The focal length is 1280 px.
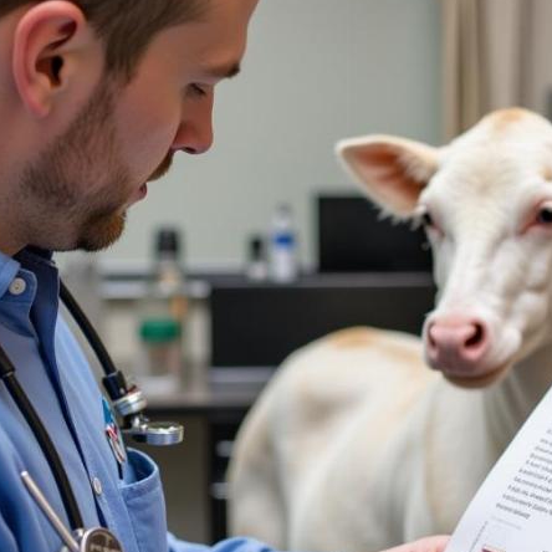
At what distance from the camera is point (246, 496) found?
2.29 meters

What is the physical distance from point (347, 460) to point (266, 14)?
2099 millimetres

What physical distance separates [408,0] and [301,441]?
1.96m

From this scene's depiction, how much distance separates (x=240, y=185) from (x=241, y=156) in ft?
0.28

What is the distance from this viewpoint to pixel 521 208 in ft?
4.74

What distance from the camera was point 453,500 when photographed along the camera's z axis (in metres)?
1.51

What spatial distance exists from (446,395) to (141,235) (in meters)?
2.29

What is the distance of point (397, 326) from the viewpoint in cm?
305

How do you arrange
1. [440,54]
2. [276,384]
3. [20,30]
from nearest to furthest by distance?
[20,30] < [276,384] < [440,54]

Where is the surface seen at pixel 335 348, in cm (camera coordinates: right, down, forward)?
(10, 13, 225)

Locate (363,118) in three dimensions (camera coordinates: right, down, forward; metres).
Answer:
(0.26, -0.46, 3.80)

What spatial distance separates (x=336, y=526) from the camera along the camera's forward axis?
188 cm

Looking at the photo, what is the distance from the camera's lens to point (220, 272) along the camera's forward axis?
12.4 feet

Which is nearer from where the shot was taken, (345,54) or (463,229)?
(463,229)

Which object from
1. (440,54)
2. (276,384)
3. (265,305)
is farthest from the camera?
(440,54)

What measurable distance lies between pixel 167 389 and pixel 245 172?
102 cm

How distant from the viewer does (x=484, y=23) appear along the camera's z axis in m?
3.65

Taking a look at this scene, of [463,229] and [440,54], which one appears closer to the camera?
[463,229]

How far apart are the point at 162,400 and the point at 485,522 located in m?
1.84

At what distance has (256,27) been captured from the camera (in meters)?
3.77

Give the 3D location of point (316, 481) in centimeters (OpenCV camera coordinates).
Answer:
(6, 33, 201)

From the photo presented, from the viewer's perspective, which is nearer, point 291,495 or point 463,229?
point 463,229

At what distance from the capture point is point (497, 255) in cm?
144
